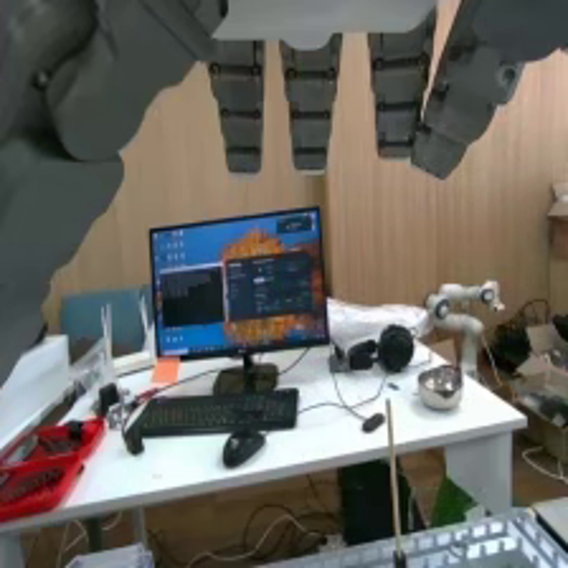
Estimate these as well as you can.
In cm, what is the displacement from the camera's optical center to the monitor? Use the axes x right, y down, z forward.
-13.5, 1.1, 109.2
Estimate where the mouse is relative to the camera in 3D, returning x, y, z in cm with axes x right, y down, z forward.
-10.0, 27.1, 75.8
